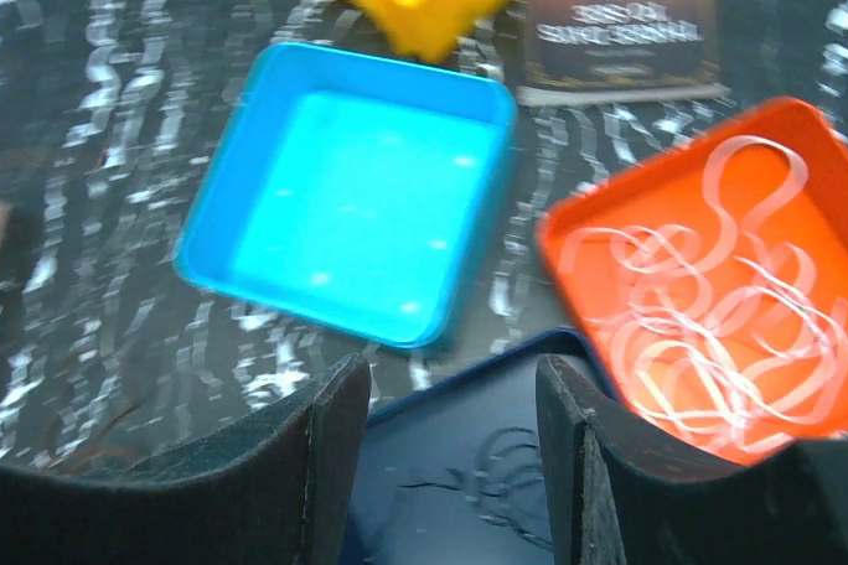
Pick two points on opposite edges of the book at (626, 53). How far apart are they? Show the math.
True size ≈ 14.1 cm
Edges: (525, 53), (718, 53)
Size in pixels = 718 - 525 = 193 px
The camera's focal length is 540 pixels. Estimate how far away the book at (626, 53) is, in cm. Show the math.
Depth = focal length · true size / size in pixels = 540 · 14.1 / 193 = 39.5 cm
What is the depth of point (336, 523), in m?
0.112
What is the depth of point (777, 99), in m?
0.383
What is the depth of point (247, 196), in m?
0.402
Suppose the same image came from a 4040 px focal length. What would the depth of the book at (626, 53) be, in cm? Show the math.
Depth = focal length · true size / size in pixels = 4040 · 14.1 / 193 = 295.2 cm
